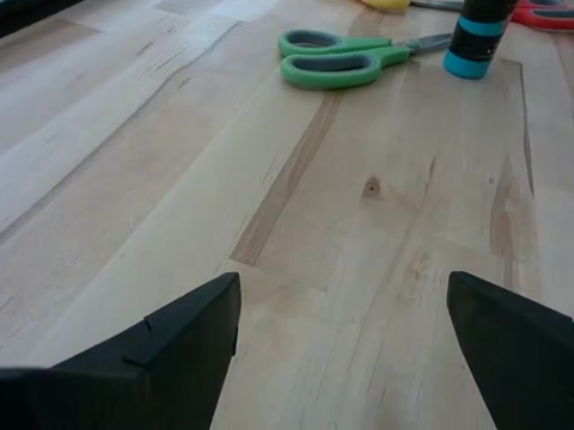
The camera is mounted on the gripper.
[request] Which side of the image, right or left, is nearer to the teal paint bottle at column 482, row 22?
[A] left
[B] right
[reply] [B]
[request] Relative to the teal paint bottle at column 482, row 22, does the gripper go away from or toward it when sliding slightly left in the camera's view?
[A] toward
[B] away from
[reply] [B]
